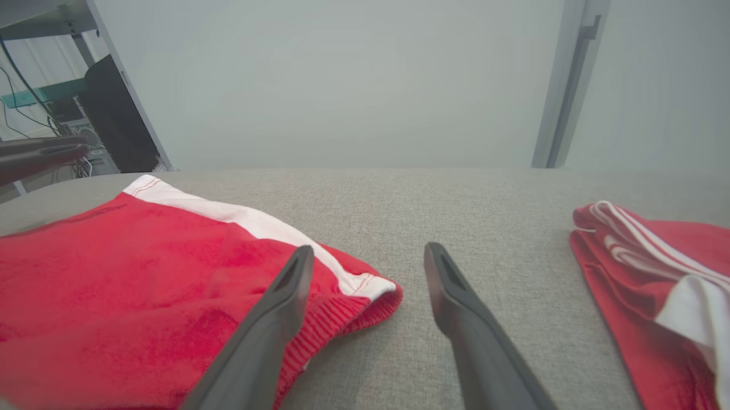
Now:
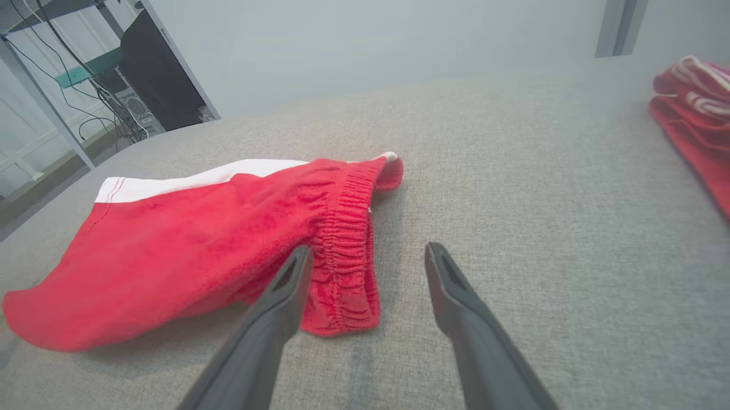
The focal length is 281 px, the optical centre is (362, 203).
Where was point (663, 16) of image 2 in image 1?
[595, 130]
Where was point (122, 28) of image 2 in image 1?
[94, 60]
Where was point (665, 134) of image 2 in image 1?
[583, 276]
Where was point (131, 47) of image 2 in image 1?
[93, 81]
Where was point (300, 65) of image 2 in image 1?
[260, 126]
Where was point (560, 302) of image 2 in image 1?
out of view
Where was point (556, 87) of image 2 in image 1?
[484, 199]
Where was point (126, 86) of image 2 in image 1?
[82, 116]
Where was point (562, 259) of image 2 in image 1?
out of view
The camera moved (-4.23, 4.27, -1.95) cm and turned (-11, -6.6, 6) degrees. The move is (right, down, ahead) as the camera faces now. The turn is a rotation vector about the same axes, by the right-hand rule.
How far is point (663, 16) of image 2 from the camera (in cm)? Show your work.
In image 1: (595, 130)
Lens distortion: too large to triangulate
Depth ≈ 44.3 cm
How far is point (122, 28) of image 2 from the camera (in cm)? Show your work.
In image 1: (94, 60)
Lens distortion: too large to triangulate
Depth ≈ 115.5 cm
